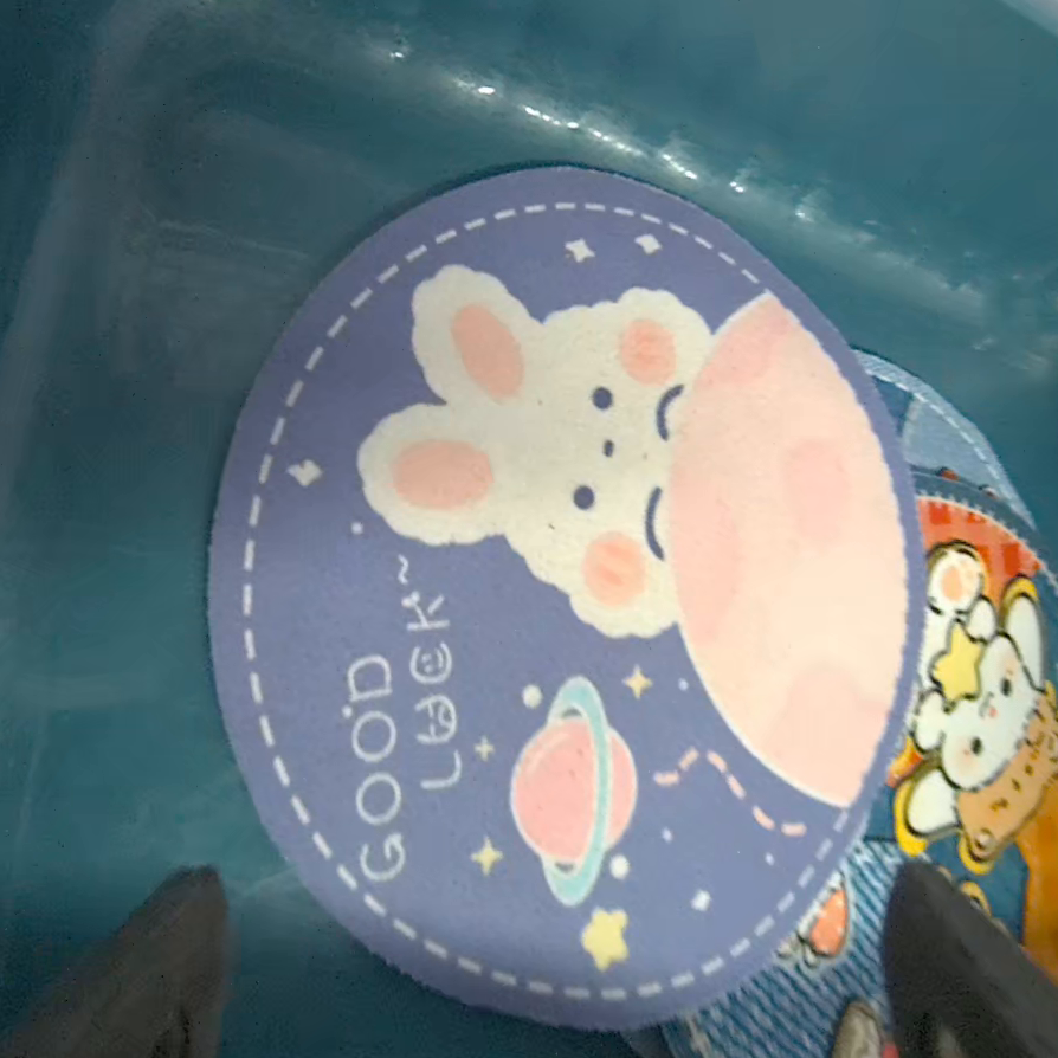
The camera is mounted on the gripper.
Tell me if the purple bunny coaster at (557, 598) is wider than 7 cm.
Yes
ok so the denim bear coaster at (998, 746) and the purple bunny coaster at (557, 598), which one is further away from the camera in this shot
The denim bear coaster
